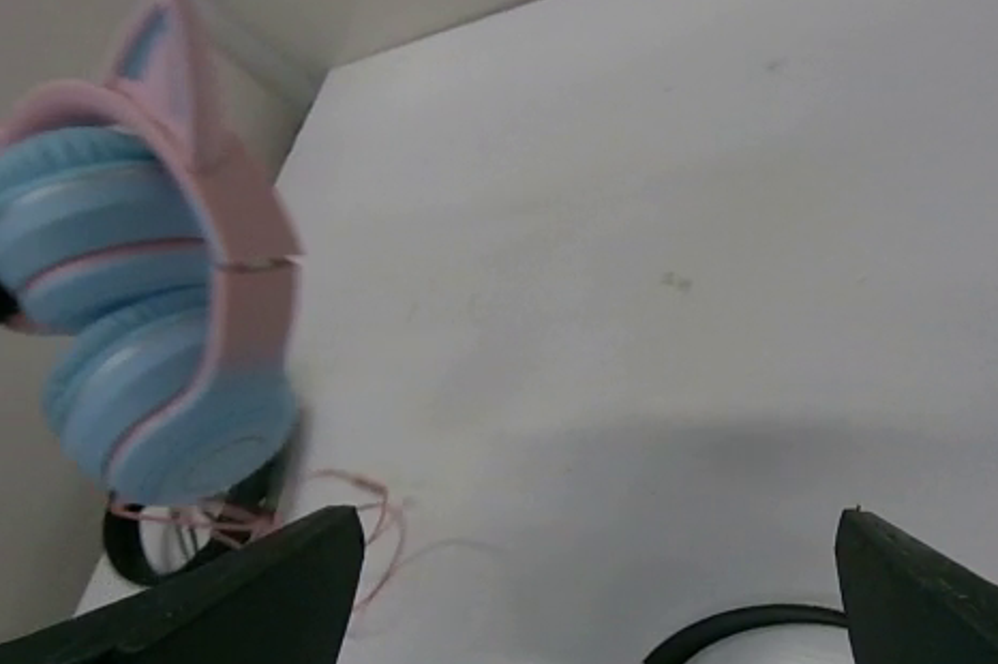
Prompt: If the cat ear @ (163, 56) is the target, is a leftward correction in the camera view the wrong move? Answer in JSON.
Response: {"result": "no"}

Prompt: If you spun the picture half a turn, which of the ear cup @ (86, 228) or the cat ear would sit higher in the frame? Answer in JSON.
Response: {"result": "the ear cup"}

